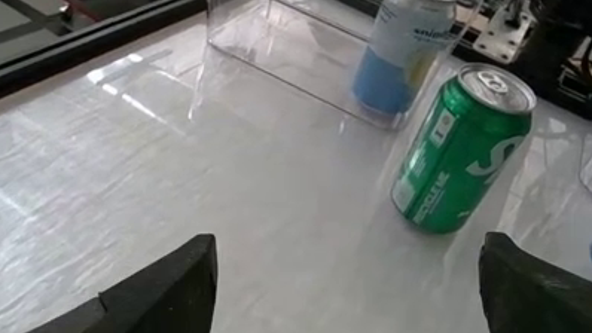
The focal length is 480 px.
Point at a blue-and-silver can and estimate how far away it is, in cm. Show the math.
Position in the image: (405, 42)
Edges: (370, 33), (435, 57)
Span in pixels = sqrt((435 - 370)^2 + (57 - 33)^2) = 69 px
Actual span ≈ 6.1 cm
Distance = focal length * actual span / span in pixels = 480 * 6.1 / 69 = 42.4 cm
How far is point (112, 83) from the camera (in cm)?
43.6
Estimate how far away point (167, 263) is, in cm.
9.0
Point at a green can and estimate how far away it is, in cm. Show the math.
Position in the image: (463, 149)
Edges: (407, 218), (510, 73)
Span in pixels = sqrt((510 - 407)^2 + (218 - 73)^2) = 178 px
Actual span ≈ 13.0 cm
Distance = focal length * actual span / span in pixels = 480 * 13.0 / 178 = 35.1 cm
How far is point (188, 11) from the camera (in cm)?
55.4
